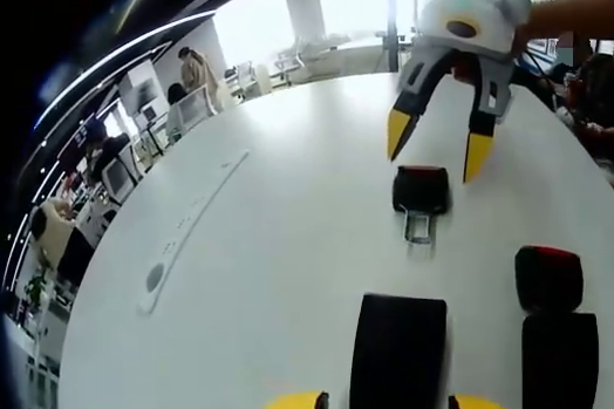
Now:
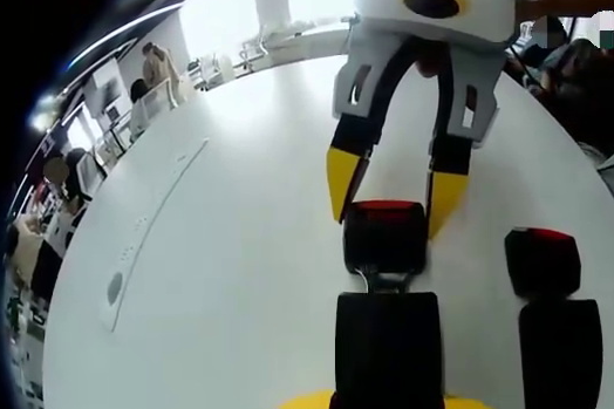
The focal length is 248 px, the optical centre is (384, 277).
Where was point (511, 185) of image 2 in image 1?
[529, 206]
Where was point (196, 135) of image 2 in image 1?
[237, 145]
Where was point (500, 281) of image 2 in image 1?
[510, 295]
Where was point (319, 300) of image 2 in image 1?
[347, 300]
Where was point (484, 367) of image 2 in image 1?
[487, 370]
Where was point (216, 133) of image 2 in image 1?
[257, 142]
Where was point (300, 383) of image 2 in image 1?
[324, 370]
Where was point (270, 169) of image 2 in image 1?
[309, 182]
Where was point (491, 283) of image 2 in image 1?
[501, 295]
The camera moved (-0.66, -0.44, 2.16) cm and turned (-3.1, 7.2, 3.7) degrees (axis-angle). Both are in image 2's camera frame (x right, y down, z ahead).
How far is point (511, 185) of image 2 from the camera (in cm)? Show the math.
Same point in image 1: (529, 206)
Lens distortion: too large to triangulate
Depth ≈ 19.2 cm
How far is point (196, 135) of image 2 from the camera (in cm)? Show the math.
Same point in image 1: (237, 145)
Lens distortion: too large to triangulate
Depth ≈ 27.7 cm
